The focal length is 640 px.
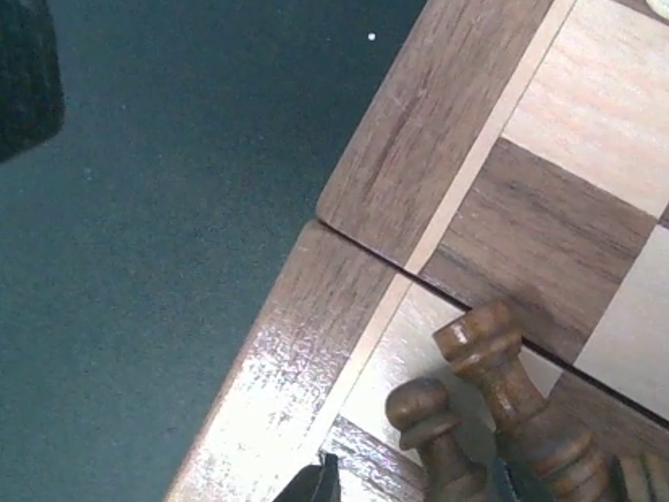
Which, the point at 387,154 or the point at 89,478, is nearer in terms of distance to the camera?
the point at 387,154

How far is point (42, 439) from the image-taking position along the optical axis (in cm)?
16.8

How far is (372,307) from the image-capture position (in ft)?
0.381

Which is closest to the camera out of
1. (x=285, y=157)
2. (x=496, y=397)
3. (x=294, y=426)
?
(x=496, y=397)

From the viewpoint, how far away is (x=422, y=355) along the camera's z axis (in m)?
0.113

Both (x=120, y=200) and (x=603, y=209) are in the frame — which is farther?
(x=120, y=200)

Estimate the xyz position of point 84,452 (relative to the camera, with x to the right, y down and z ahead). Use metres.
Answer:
(-0.063, 0.051, 0.164)

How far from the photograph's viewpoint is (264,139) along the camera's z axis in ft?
0.496

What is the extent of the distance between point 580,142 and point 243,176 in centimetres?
7.9

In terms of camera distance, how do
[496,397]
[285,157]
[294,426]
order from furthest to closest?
[285,157] > [294,426] > [496,397]

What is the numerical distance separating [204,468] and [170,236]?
0.058 metres

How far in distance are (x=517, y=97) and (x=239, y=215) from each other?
7.2 cm

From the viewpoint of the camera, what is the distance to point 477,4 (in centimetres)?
11.2

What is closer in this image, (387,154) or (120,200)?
(387,154)

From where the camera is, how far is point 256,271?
0.151 meters

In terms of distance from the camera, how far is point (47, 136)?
2.78 inches

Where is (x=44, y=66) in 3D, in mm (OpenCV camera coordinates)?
(-29, -19, 68)

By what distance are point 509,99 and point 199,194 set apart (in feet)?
0.260

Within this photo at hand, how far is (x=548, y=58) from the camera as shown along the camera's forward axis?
0.108 meters

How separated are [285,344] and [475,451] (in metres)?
0.040

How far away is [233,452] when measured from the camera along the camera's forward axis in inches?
4.89

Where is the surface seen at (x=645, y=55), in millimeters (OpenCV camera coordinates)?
(53, -33, 103)

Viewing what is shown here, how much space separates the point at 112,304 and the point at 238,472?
0.061m
